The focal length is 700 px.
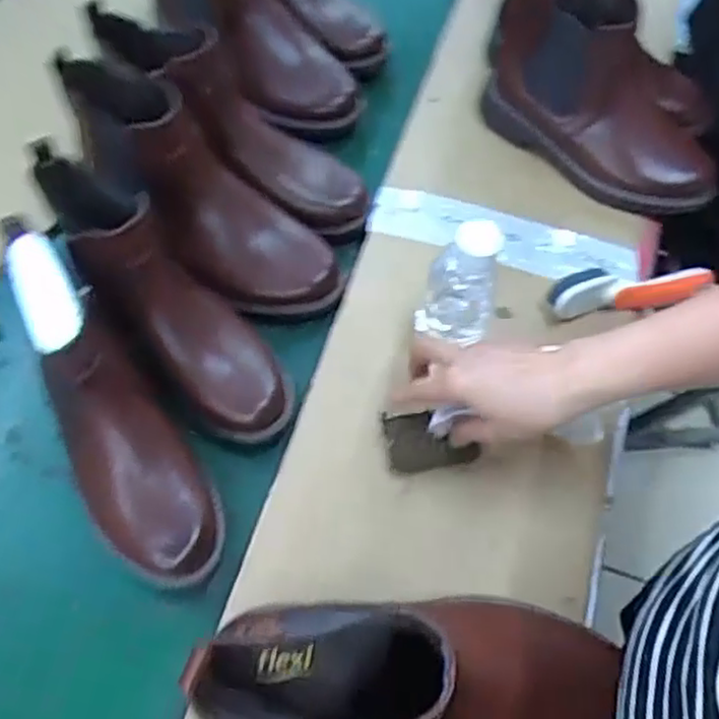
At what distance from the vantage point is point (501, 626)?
0.454 metres

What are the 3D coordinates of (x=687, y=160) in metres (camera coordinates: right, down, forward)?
(0.304, -0.184, 0.653)

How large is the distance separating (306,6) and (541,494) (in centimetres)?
55.0

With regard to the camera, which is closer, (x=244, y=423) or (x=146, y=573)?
(x=146, y=573)

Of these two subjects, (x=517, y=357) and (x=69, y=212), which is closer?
(x=517, y=357)

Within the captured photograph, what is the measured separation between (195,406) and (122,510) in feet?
0.308

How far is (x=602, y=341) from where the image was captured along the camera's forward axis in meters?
0.442

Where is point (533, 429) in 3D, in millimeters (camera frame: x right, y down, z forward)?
(114, 45, 461)

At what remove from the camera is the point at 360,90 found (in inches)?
28.30

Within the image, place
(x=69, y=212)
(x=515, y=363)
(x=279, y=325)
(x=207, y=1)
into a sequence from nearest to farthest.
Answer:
(x=515, y=363)
(x=69, y=212)
(x=279, y=325)
(x=207, y=1)

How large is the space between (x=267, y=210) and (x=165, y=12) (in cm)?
29.6

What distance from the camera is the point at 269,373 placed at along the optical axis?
1.906ft

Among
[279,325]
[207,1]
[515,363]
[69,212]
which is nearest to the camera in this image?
[515,363]

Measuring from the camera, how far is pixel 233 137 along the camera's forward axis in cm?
61.9

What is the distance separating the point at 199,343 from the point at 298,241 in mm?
143

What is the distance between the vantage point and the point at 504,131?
2.274 ft

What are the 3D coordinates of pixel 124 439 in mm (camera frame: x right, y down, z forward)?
(-166, 56, 497)

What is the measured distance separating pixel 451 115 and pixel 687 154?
22.4cm

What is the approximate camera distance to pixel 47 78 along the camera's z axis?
54.5 cm

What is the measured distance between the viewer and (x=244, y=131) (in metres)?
0.632

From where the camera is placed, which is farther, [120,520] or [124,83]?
[124,83]

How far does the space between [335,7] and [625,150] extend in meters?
0.349

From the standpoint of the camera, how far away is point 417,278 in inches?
25.66
